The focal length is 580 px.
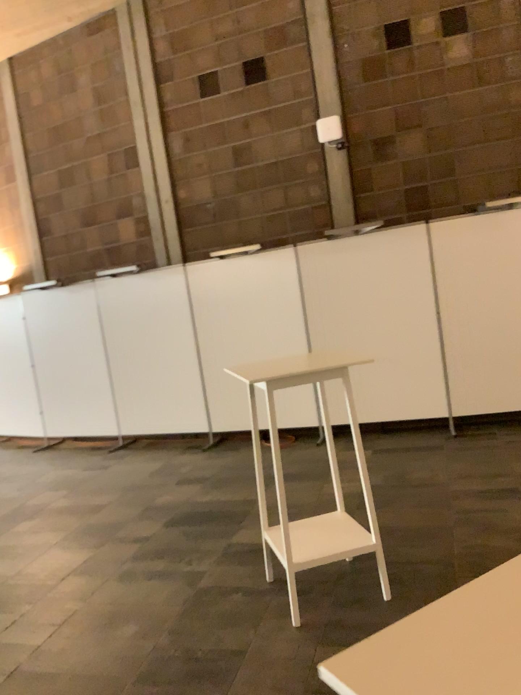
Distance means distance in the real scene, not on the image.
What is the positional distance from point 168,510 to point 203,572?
1.10m

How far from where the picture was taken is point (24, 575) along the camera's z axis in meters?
3.60

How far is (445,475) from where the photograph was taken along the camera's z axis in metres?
4.27

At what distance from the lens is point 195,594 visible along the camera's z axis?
307 centimetres

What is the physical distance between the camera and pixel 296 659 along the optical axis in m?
2.44

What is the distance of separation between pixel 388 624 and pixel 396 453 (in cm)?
235

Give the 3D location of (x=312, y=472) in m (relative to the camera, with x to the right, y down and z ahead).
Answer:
(0.41, 1.04, 4.57)

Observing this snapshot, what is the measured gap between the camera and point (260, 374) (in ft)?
9.54

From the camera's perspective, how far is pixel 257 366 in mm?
2963

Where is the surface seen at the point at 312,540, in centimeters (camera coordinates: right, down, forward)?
(26, 99, 289)

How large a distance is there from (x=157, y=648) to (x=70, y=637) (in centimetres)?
50

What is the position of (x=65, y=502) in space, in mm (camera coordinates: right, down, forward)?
(-1612, 1348, 4844)

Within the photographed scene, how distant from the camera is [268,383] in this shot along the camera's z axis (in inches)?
113

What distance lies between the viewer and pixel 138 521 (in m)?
4.21

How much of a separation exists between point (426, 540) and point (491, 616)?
293 centimetres

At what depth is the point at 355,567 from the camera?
3129 mm
